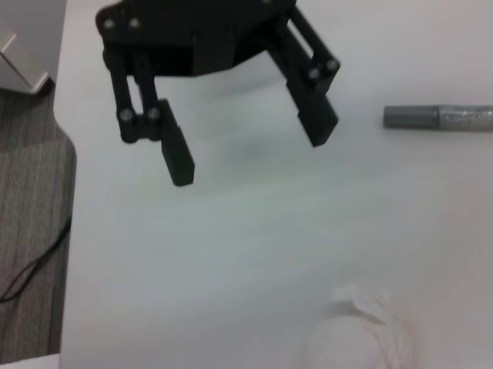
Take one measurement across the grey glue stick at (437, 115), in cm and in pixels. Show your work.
True span ≈ 1.5 cm
Opposite edges: (437, 130), (438, 105)
Span in pixels = √((438 − 437)² + (130 − 105)²) = 25 px
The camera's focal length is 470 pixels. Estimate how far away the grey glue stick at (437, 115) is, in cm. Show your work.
Depth = focal length × true span / span in pixels = 470 × 1.5 / 25 = 28.2 cm
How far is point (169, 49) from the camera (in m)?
0.185
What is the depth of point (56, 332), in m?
1.153
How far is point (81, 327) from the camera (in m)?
0.274
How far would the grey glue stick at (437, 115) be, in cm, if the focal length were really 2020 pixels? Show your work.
Depth = focal length × true span / span in pixels = 2020 × 1.5 / 25 = 121.2 cm
